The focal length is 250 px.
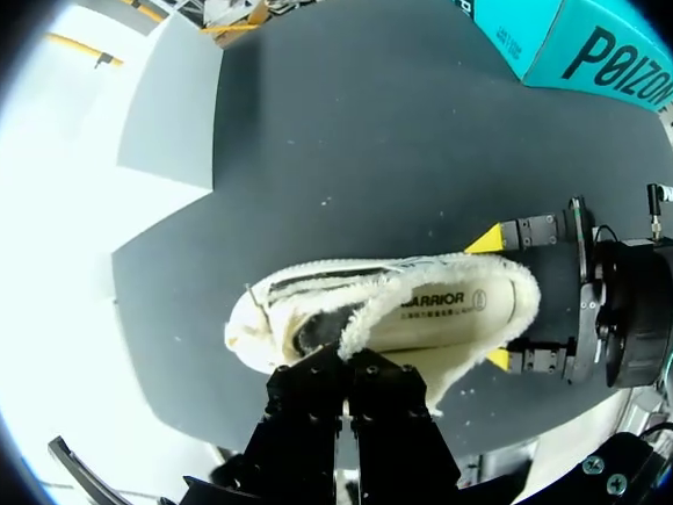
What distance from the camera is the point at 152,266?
31.3 cm

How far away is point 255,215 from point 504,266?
0.237 m

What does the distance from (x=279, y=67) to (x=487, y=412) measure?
0.477m

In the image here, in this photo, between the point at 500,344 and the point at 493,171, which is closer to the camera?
the point at 500,344

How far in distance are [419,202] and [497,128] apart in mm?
117

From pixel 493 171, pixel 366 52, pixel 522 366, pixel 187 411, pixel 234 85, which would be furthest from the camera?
pixel 187 411

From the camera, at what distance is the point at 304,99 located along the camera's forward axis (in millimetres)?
236

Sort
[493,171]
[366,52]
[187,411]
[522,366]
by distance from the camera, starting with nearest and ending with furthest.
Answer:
[522,366] → [493,171] → [366,52] → [187,411]

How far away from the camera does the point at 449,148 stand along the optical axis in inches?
7.66

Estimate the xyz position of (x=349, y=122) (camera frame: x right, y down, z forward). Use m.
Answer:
(0.013, -0.130, 0.222)

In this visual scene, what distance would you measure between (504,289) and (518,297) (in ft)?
0.044

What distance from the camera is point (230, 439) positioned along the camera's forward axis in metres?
0.276

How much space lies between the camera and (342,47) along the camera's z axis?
0.224 meters

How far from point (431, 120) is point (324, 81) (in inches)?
5.04

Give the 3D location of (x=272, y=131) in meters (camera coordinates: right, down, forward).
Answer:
(-0.073, -0.137, 0.248)

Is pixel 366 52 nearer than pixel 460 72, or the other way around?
pixel 460 72

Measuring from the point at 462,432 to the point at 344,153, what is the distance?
0.318m

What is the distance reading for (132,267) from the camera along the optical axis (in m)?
0.337

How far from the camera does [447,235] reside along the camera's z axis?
0.647ft

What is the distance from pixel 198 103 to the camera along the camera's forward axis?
247 mm

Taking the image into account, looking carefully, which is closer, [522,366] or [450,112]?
[522,366]

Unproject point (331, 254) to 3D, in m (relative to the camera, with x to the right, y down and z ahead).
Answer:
(-0.005, 0.002, 0.227)

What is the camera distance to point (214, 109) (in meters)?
0.279
